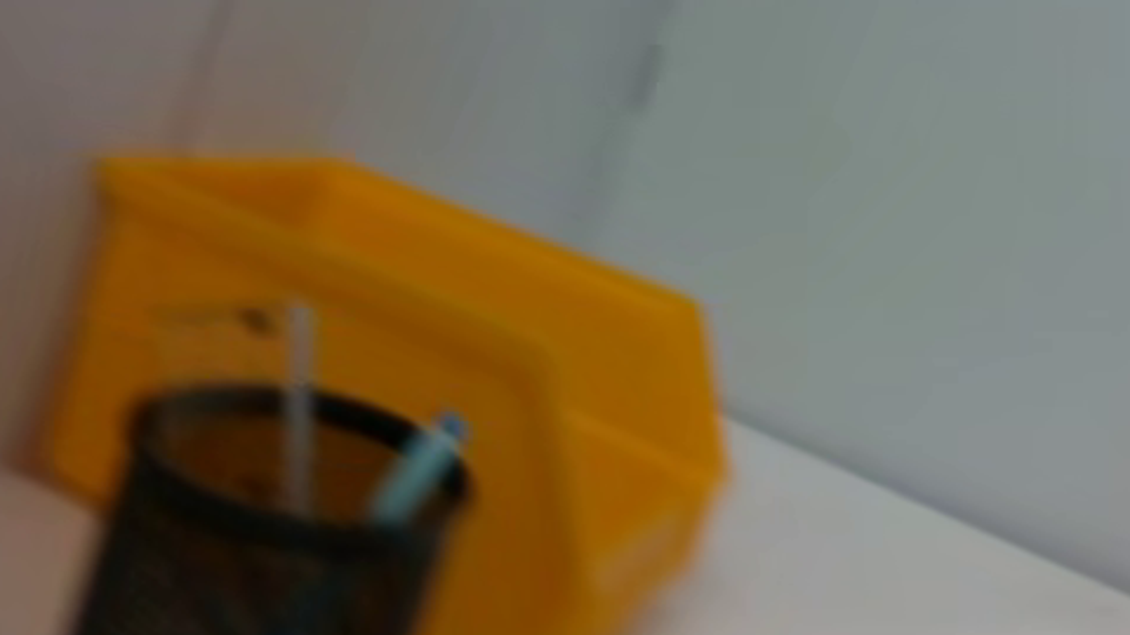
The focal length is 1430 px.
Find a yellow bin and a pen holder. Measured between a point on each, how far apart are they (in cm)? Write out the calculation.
Yellow bin: pixel (403, 309), depth ~ 45.1 cm
Pen holder: pixel (220, 589), depth ~ 30.3 cm
Offset across the image ~ 4.2 cm
Depth offset = 45.1 - 30.3 = 14.8 cm
Total distance = sqrt(offset across the image**2 + depth offset**2) = sqrt(4.2**2 + 14.8**2) = 15.4 cm
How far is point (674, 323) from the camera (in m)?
0.555
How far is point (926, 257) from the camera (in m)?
0.832
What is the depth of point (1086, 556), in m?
0.794
